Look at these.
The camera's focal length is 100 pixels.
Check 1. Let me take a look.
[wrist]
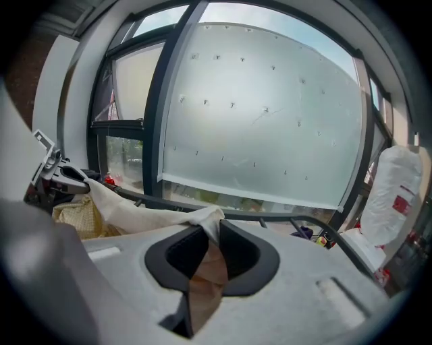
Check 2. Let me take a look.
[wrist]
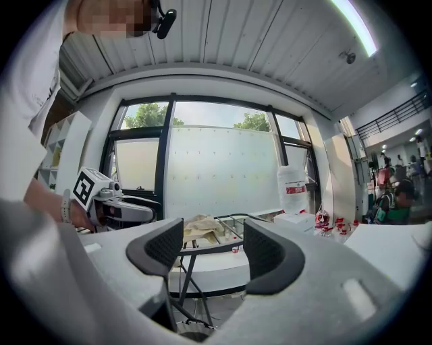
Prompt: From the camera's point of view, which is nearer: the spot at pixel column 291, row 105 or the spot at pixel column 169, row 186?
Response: The spot at pixel column 169, row 186

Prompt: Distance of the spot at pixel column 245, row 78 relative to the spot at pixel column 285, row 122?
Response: About 113.1cm

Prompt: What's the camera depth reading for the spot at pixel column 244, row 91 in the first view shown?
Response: About 46.6cm

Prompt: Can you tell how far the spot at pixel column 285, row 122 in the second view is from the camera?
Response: About 165.0cm

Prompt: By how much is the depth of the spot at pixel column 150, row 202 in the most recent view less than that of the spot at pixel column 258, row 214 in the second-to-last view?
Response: 4.7cm

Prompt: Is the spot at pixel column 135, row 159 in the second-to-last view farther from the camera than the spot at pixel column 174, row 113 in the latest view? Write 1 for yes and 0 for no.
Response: 0

